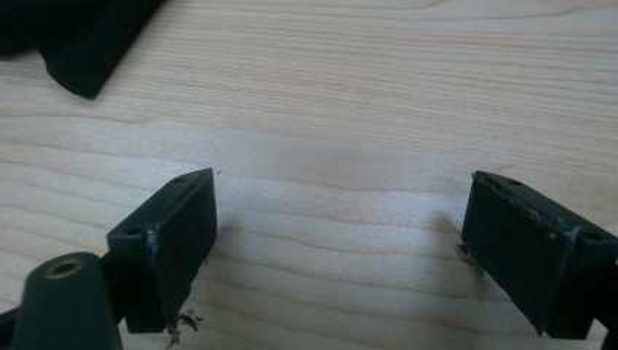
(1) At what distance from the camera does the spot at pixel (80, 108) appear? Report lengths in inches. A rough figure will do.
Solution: 5 in.
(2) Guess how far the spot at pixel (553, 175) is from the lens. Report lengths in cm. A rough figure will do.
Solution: I'd estimate 11 cm.
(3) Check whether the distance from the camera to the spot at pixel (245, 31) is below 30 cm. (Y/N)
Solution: Y
